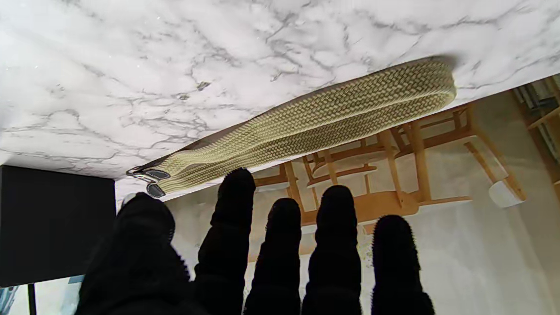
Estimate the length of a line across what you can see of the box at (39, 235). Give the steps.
Actual span: about 14.3 cm
Opposite edges: (39, 170), (39, 281)
Span in the image = 281 - 170 = 111 px
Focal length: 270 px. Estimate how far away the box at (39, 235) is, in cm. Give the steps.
Depth = focal length * actual span / span in the image = 270 * 14.3 / 111 = 34.8 cm
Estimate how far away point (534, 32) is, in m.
0.23
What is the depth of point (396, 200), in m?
0.56
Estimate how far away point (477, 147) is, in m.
0.53
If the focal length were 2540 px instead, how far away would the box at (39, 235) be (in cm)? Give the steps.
Depth = focal length * actual span / span in the image = 2540 * 14.3 / 111 = 327.2 cm
